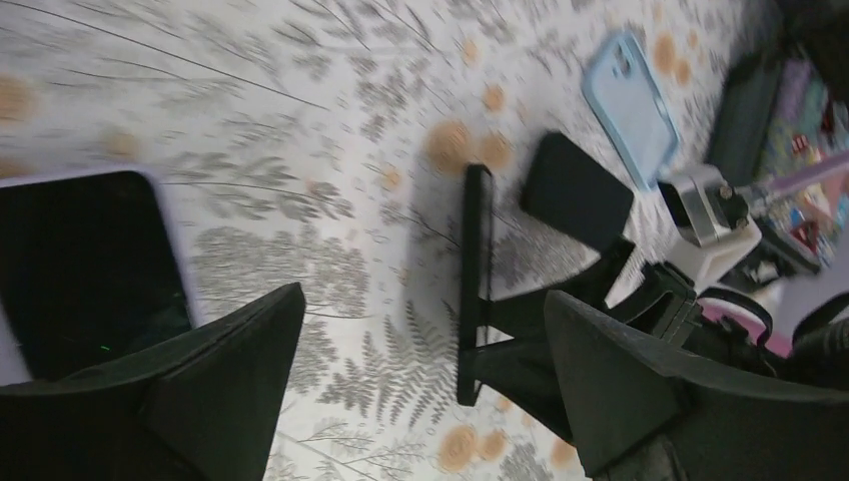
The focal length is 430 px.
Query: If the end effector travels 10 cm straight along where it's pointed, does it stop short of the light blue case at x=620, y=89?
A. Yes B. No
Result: A
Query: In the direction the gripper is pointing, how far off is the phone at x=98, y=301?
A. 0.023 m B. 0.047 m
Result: A
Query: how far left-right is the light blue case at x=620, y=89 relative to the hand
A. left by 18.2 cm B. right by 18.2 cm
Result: B
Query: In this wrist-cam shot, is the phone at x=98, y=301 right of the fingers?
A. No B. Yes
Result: A
